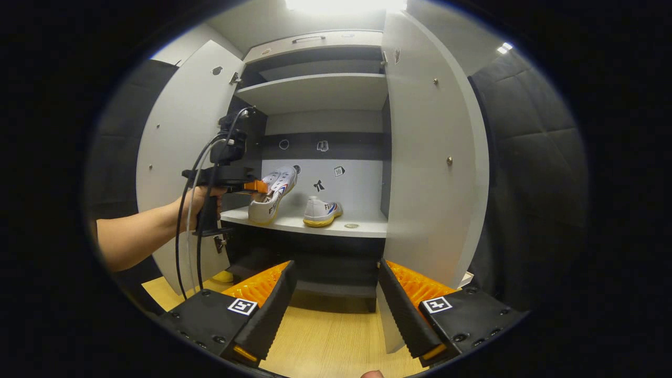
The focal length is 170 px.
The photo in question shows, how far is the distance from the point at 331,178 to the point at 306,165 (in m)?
0.114

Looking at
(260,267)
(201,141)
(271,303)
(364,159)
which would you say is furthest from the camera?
(364,159)

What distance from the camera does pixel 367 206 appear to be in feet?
2.025

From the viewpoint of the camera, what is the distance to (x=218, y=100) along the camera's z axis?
305 mm

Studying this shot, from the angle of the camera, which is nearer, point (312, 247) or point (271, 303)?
point (271, 303)

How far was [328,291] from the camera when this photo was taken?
0.337m

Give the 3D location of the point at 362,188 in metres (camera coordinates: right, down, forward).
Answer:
(0.091, -0.019, 0.611)

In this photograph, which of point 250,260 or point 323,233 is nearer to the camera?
point 323,233

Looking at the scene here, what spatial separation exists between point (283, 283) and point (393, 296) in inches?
3.25

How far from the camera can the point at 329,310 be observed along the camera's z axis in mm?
371

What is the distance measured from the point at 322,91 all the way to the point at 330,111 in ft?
0.523

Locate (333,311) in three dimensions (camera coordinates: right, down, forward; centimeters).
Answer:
(-1.4, 38.4, 36.5)

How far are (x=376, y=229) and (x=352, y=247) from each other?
0.268 m

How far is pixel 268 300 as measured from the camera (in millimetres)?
76

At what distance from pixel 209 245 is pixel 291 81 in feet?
1.842

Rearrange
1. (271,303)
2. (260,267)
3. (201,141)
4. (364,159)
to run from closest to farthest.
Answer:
(271,303) < (201,141) < (260,267) < (364,159)

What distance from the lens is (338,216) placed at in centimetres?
50.8

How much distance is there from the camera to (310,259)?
0.507 m

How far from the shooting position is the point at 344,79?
35.3 cm

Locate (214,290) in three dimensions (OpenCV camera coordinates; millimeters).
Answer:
(-393, 351, 333)

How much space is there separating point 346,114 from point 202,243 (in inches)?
26.83

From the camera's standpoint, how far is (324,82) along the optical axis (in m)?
0.377
